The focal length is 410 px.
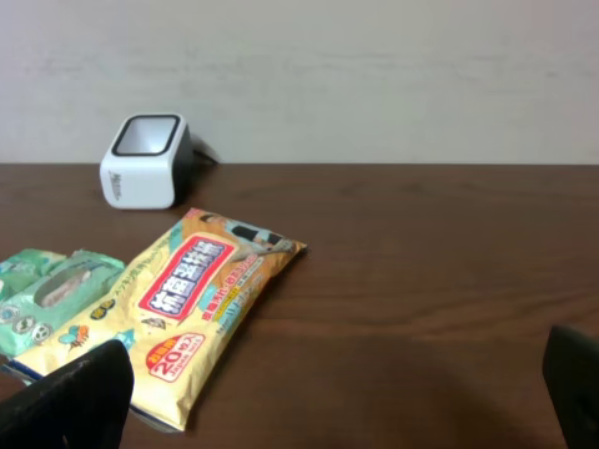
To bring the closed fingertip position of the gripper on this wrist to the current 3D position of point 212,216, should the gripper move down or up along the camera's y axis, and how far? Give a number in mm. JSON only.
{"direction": "up", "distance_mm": 42}

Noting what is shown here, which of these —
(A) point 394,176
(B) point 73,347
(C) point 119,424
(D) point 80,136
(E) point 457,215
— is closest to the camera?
(C) point 119,424

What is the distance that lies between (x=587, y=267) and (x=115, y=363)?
42.1cm

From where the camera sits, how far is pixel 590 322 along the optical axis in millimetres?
311

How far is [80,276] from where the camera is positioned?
0.34 meters

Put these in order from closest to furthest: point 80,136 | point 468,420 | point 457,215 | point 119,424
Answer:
point 119,424 → point 468,420 → point 457,215 → point 80,136

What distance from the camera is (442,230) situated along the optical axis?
17.28 inches

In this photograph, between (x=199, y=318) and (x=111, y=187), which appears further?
(x=111, y=187)

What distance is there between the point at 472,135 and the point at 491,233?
19.5 centimetres

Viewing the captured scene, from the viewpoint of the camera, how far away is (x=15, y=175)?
62.7cm

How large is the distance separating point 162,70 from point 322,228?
32.0 centimetres

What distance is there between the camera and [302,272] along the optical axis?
389 mm

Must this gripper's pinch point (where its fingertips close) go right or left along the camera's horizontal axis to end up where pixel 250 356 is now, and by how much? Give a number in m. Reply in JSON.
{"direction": "left", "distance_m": 0.043}

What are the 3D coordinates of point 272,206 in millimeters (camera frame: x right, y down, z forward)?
(-32, -22, 503)

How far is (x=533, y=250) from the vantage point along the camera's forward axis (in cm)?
39.8

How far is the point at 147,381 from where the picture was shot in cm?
25.9

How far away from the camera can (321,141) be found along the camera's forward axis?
0.59m

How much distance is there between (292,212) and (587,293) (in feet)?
1.02

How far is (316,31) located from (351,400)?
43.8cm

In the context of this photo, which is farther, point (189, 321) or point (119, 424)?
point (189, 321)

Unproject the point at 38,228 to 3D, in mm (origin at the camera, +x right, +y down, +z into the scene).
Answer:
(-300, 5, 486)

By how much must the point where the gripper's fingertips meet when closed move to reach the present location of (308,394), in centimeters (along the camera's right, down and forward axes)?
(0.0, 8.1, 18.1)

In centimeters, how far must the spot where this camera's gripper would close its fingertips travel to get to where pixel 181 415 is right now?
19.0

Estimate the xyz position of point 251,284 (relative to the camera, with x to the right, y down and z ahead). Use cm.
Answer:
(-3.7, 4.8, 32.3)

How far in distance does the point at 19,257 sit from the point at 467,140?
0.54 m

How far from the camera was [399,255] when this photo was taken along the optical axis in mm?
403

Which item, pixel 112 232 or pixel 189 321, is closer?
pixel 189 321
